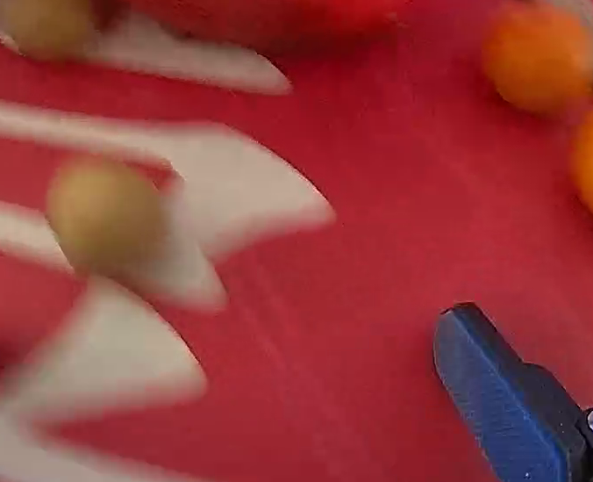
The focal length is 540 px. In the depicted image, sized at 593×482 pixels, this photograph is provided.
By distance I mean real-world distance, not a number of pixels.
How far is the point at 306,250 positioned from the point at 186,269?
29 mm

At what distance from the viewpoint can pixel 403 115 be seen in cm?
15.2

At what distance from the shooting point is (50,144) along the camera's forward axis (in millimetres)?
133

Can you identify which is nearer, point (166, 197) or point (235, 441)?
point (235, 441)

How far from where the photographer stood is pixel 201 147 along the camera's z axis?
138 millimetres

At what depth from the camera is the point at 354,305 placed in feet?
0.412

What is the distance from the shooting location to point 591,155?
0.432ft

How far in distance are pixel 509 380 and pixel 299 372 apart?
46 mm

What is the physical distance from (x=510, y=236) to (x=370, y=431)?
64 mm

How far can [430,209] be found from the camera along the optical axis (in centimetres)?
14.0

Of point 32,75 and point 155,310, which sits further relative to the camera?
point 32,75

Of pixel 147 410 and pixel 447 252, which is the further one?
pixel 447 252

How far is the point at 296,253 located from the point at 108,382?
0.172 ft

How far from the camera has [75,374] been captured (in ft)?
0.358

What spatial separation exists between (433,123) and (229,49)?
65 millimetres

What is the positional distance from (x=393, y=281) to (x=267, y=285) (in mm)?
30

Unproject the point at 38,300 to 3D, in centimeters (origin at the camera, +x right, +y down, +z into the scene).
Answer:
(-5.9, 1.5, 11.5)

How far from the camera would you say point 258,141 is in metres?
0.142

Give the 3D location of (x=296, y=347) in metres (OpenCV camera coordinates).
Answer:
(0.001, 0.024, 0.120)

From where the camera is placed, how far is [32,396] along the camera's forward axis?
4.14 inches

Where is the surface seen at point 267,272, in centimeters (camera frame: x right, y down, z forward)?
(-0.7, 0.7, 12.6)
